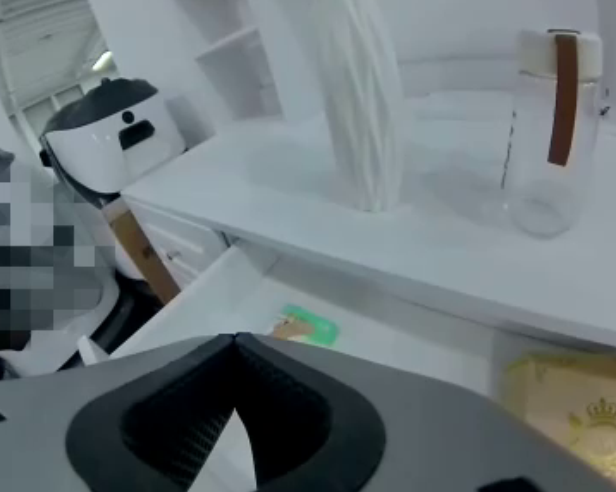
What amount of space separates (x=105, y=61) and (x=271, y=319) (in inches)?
203.39

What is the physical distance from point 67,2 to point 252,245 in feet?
11.551

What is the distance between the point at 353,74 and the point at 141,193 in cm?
49.2

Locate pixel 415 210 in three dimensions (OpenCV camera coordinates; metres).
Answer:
(0.110, -0.033, 0.264)

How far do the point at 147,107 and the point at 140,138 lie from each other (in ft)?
0.456

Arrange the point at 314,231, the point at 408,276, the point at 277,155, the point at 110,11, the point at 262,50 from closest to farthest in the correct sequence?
the point at 408,276
the point at 314,231
the point at 277,155
the point at 262,50
the point at 110,11

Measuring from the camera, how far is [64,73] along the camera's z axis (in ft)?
8.473

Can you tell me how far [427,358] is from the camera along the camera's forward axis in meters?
0.278

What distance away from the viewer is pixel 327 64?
18.6cm

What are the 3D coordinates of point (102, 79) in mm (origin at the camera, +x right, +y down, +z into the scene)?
(-765, -629, 659)

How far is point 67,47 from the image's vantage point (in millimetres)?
2091

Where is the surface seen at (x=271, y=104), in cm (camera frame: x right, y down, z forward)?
(-11.3, -49.2, 81.4)

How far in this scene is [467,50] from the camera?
476 mm

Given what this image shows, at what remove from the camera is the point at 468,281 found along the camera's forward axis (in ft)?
0.626

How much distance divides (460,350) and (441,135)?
1.008 ft

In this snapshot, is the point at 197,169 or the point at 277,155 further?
the point at 197,169

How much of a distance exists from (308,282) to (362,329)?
10.5 centimetres

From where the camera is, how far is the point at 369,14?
0.157 meters

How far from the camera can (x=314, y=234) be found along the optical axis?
10.44 inches

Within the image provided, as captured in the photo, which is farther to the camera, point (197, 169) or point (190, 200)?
point (197, 169)

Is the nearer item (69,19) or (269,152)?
(269,152)

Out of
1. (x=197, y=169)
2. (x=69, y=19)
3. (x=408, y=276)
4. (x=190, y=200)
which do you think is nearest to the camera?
(x=408, y=276)

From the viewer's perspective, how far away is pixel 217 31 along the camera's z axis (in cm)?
59.4
